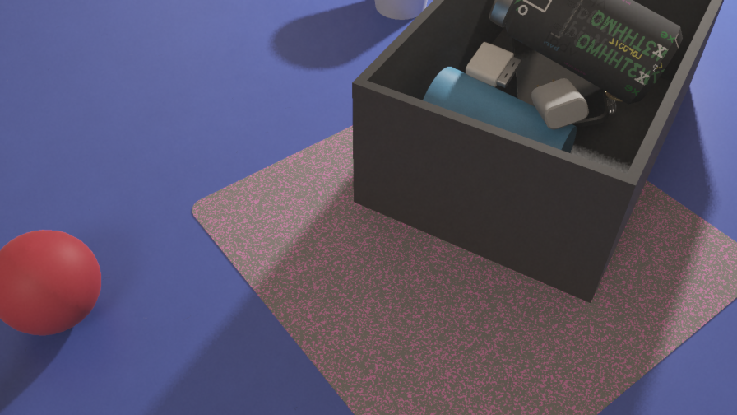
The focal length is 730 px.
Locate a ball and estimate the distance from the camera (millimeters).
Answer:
(47, 282), 461 millimeters

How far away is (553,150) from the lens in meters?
0.461

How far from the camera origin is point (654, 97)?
0.686m

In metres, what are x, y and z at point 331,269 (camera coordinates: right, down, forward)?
(-0.027, 0.047, 0.546)

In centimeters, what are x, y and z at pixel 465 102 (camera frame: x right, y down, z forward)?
(7.4, -8.0, 55.6)

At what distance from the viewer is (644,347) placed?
0.501m

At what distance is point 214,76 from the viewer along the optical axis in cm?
71.1

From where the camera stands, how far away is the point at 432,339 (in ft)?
1.655

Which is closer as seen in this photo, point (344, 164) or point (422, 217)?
point (422, 217)

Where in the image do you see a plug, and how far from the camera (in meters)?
(559, 104), 0.520 meters

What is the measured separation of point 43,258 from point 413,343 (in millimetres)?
249

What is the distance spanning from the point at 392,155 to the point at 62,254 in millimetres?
236

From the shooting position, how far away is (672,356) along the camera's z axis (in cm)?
49.7

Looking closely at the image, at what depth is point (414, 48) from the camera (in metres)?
0.567

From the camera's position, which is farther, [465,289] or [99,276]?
[465,289]

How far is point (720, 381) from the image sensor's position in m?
0.484

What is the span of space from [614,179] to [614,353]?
5.12 inches

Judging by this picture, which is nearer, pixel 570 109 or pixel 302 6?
pixel 570 109

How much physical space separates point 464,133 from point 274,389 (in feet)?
0.690
